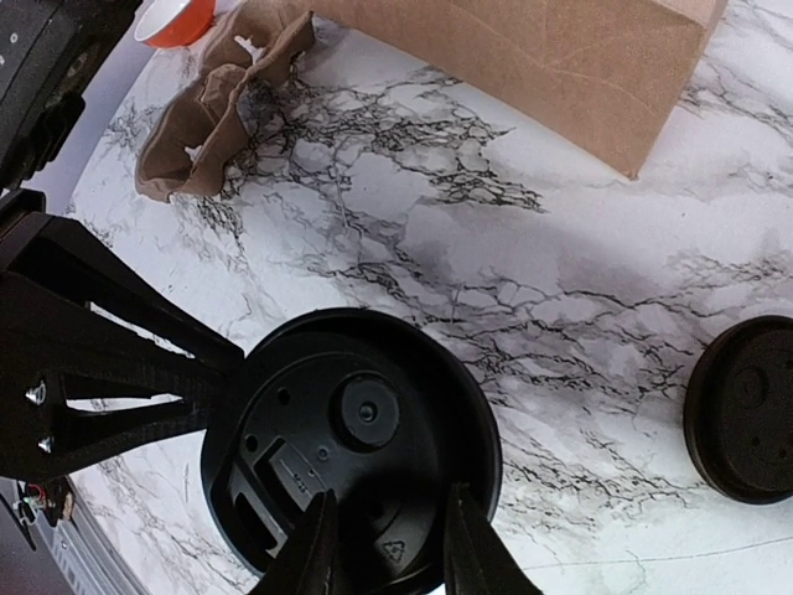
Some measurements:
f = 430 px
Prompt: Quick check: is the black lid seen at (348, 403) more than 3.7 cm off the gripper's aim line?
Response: nope

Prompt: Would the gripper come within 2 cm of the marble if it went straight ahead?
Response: nope

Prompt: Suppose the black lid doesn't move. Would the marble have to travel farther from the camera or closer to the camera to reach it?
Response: closer

